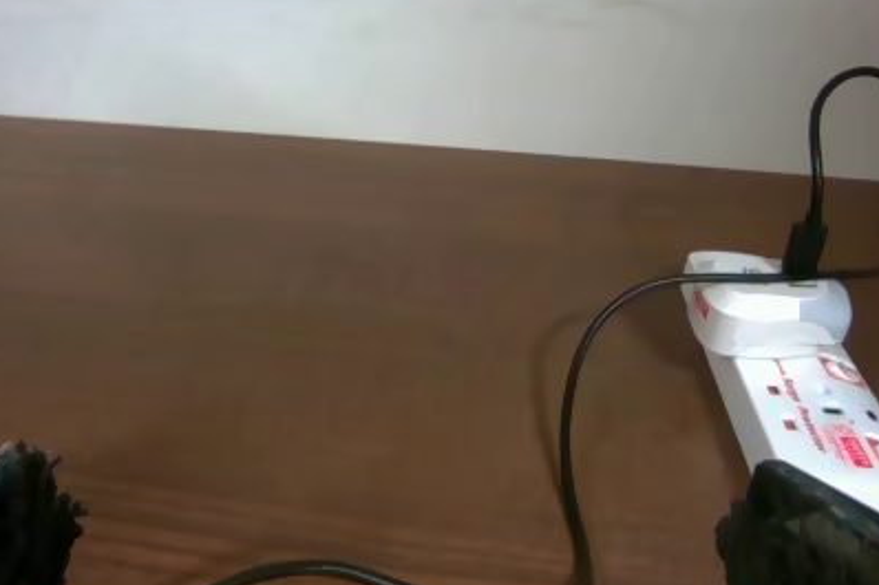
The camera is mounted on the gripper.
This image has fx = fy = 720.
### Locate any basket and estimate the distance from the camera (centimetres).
I can't see the basket here.

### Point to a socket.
[820, 411]

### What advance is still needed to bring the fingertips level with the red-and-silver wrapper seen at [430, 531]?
No red-and-silver wrapper in view, so I can't say.

